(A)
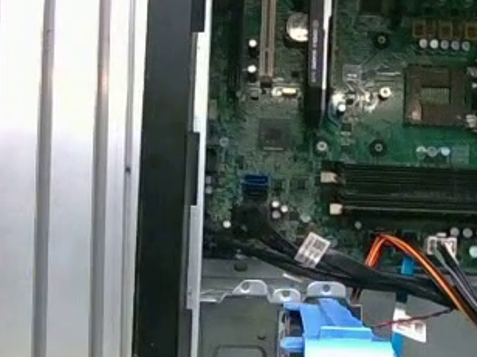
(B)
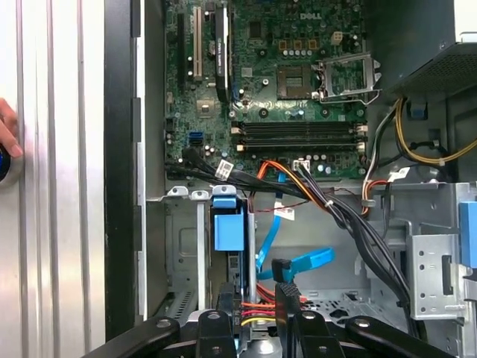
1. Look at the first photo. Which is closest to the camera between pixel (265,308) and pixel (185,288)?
pixel (185,288)
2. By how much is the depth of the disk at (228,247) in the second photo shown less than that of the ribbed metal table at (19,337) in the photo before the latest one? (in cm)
21.8
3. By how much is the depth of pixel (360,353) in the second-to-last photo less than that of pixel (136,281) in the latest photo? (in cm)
8.8
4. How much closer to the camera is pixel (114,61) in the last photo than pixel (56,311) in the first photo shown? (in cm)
23.2
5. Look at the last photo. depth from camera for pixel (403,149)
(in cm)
33.1
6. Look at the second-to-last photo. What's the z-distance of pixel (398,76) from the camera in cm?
42.5
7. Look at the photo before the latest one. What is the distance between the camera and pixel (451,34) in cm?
41.9
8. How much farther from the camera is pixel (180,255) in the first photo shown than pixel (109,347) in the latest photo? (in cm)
16.7
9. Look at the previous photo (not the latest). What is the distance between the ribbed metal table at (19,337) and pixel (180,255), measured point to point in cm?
23.2
